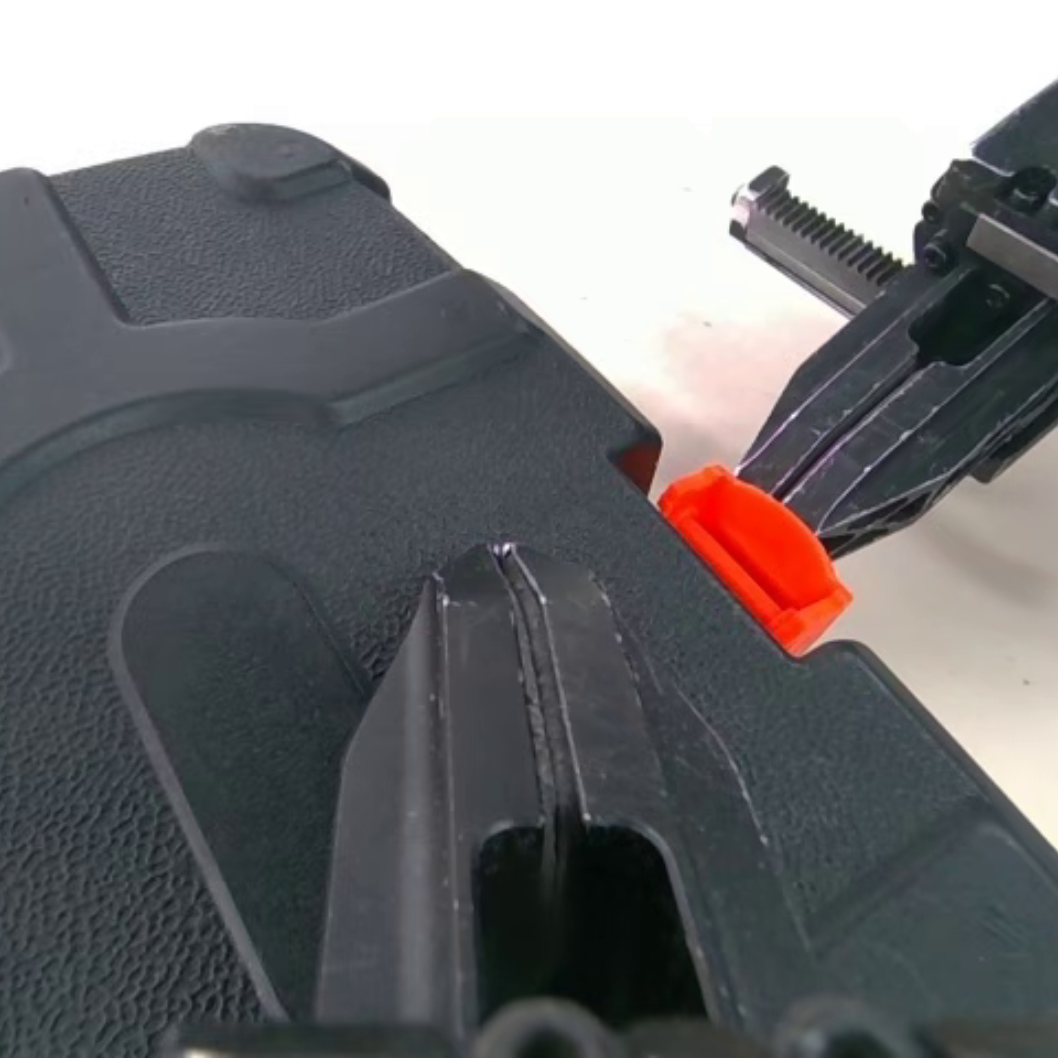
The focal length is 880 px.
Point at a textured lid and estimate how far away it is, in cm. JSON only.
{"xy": [54, 662], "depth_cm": 9.8}
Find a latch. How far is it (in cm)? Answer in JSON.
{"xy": [752, 554], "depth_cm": 12.0}
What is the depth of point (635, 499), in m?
0.122
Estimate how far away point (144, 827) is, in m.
0.087
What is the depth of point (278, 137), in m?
0.165
